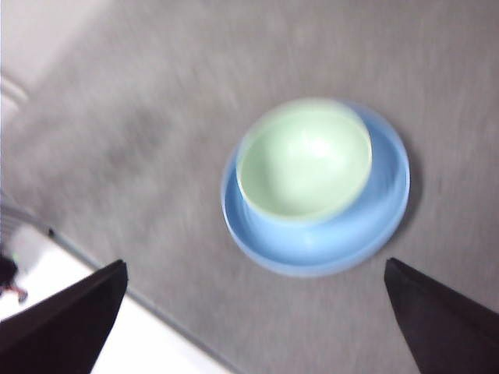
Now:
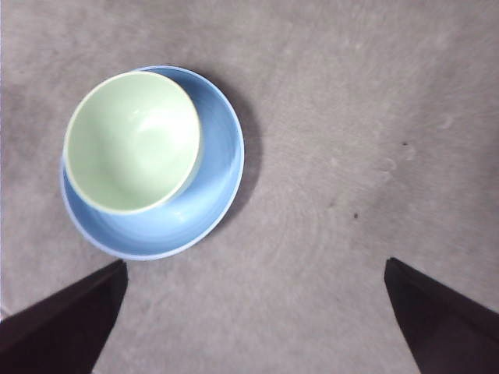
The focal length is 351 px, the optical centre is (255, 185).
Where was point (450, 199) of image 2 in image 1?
out of view
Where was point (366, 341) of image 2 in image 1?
hidden
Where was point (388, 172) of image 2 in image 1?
[471, 145]
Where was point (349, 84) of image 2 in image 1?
[426, 77]
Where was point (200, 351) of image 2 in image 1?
[286, 312]
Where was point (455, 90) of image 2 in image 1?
out of view
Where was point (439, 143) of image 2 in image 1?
out of view
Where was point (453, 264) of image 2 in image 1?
out of view
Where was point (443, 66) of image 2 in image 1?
out of view
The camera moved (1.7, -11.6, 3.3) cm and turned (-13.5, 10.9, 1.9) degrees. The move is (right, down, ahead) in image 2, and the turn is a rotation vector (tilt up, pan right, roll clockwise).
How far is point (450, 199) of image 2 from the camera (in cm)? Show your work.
In image 1: out of view, so can't triangulate
Estimated depth ≈ 31.1 cm
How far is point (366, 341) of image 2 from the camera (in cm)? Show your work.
In image 1: hidden, so can't triangulate
Estimated depth ≈ 30.7 cm
